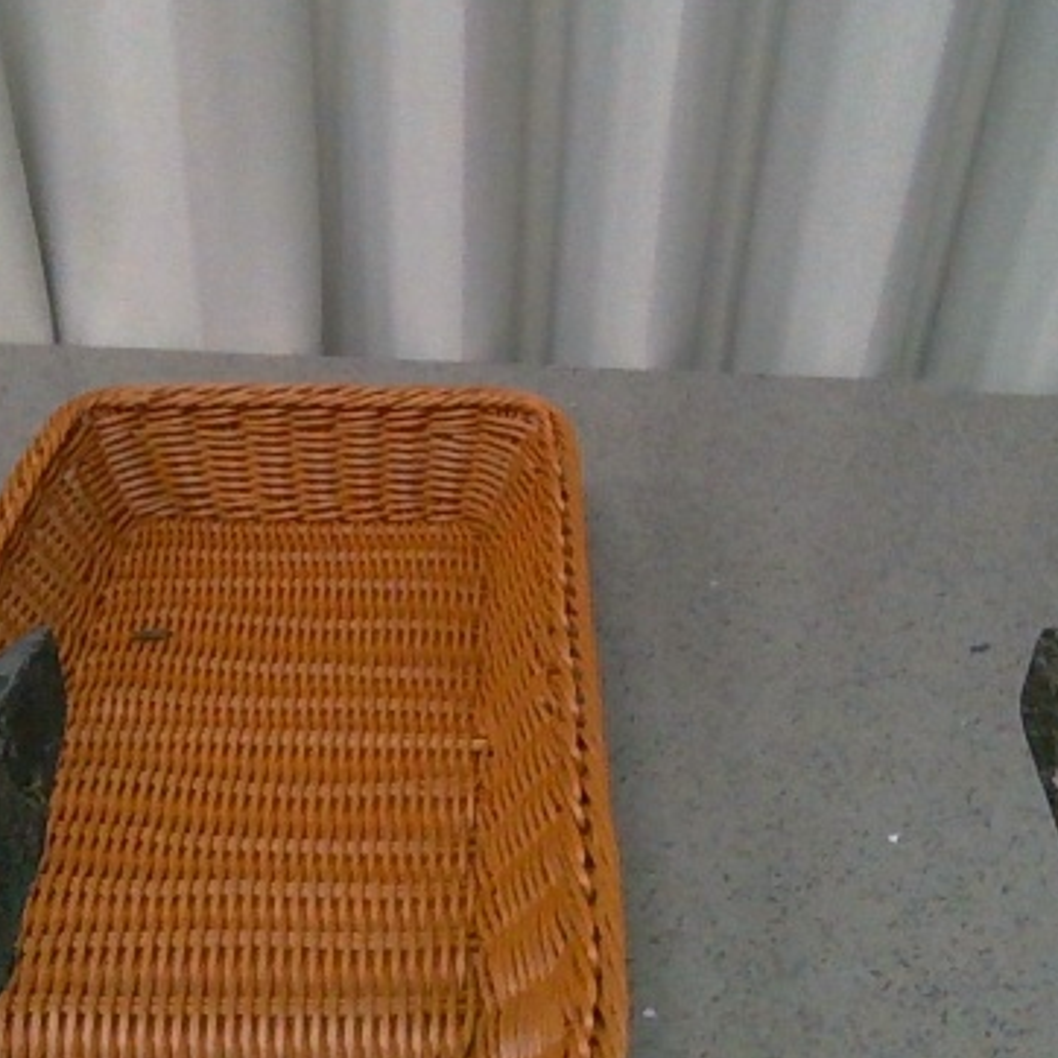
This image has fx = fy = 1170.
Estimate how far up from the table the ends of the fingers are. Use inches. 10.9 inches
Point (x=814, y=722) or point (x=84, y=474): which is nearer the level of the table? point (x=814, y=722)
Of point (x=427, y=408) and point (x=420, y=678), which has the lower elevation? point (x=420, y=678)
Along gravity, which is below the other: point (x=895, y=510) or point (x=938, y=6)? point (x=895, y=510)
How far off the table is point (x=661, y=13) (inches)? 8.5 inches
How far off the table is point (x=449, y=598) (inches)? 0.6 inches
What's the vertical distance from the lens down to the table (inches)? 13.6 inches
